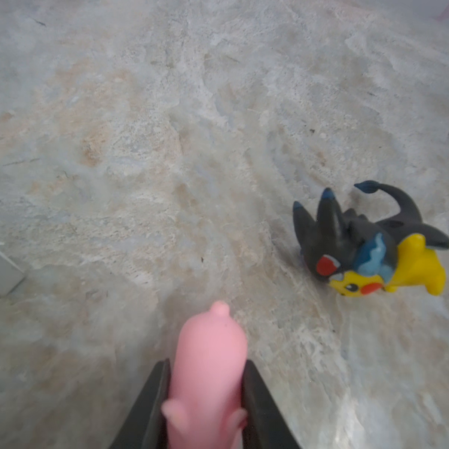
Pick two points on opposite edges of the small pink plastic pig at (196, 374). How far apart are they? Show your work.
Actual span: about 2.4 cm
Endpoints: (171, 374), (242, 375)
Span in the image = sqrt((242 - 171)^2 + (375 - 374)^2) = 71 px
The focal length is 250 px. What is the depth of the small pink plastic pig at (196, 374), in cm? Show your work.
Distance from the camera = focal length * actual span / span in the image = 250 * 2.4 / 71 = 8.5 cm
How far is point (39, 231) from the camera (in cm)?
12.8
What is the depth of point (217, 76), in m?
0.203
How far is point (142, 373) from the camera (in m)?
0.105
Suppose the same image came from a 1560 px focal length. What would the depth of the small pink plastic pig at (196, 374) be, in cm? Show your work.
Distance from the camera = focal length * actual span / span in the image = 1560 * 2.4 / 71 = 52.7 cm
